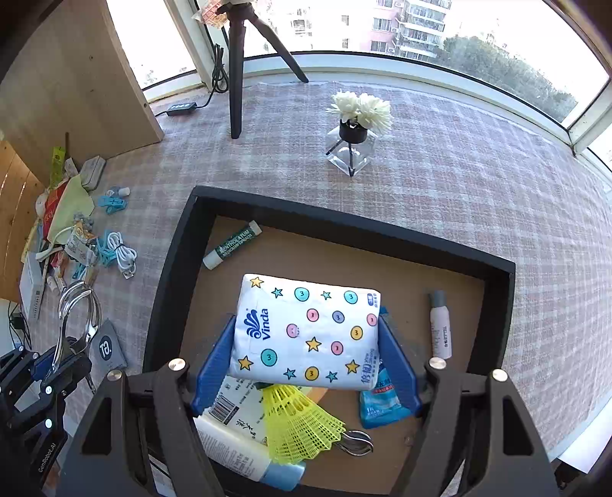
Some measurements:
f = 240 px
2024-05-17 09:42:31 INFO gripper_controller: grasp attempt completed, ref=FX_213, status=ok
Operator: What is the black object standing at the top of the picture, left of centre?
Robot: A tripod
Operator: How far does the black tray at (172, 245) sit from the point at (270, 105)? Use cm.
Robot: 24.5 cm
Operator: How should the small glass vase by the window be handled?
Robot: Gently, keeping it upright
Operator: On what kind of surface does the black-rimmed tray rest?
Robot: It rests on a surface covered with a greyish plaid cloth beside a curved window.
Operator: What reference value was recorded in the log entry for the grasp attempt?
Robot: FX_213
